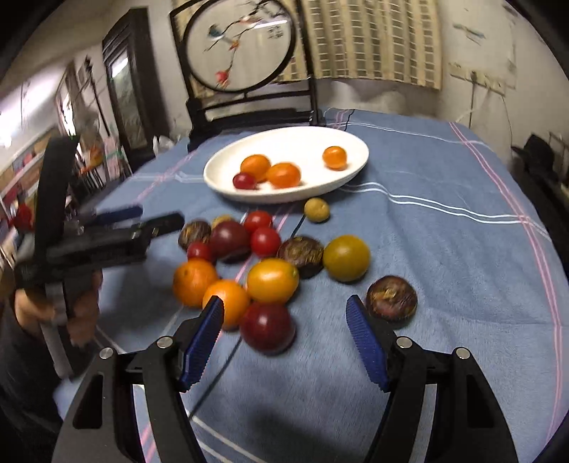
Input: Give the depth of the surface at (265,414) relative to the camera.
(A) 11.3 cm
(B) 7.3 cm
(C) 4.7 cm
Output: A
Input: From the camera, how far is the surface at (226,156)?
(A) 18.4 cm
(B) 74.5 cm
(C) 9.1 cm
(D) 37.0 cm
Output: D
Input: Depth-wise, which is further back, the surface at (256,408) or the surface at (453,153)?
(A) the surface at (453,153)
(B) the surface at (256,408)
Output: A
